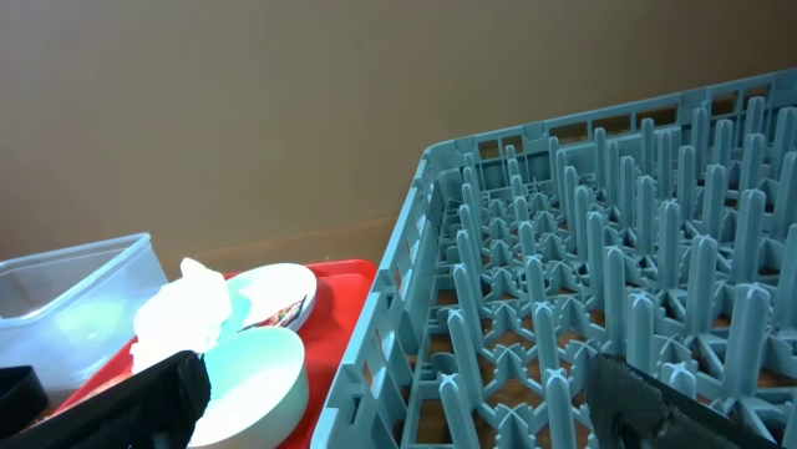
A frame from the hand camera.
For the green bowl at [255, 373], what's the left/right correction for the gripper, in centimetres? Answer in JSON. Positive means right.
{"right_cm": -12.7}
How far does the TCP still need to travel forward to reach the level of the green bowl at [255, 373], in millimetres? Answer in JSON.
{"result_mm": 204}
